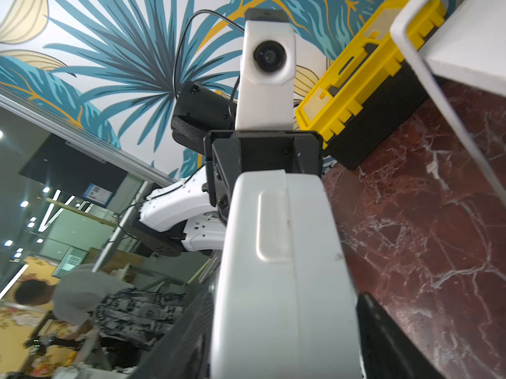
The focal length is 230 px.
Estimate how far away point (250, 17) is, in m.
0.14
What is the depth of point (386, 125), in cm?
54.6
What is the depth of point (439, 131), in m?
0.47
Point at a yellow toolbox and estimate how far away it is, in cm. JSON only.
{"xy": [368, 93], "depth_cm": 48.6}
